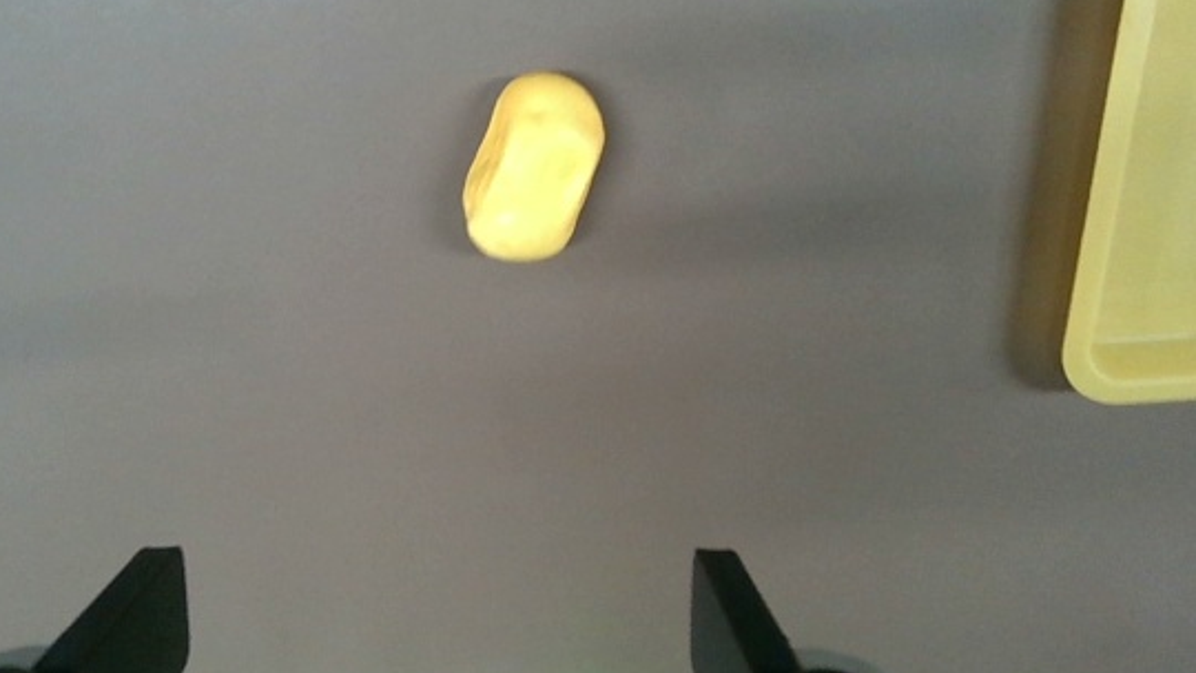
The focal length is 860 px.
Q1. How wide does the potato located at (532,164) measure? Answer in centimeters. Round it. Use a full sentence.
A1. The potato located at (532,164) has a width of 6 centimeters.

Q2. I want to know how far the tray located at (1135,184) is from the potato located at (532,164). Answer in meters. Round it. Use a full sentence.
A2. distance from the tray located at (1135,184) to the potato located at (532,164) is roughly 0.32 meters

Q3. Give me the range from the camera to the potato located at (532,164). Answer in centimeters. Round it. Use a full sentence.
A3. From the lens, the potato located at (532,164) is about 42 centimeters away.

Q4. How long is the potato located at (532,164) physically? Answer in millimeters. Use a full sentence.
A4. Measured end to end, the potato located at (532,164) is approximately 96 millimeters.

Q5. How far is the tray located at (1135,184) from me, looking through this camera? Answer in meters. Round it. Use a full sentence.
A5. The estimated depth of the tray located at (1135,184) from the camera is 0.44 meters.

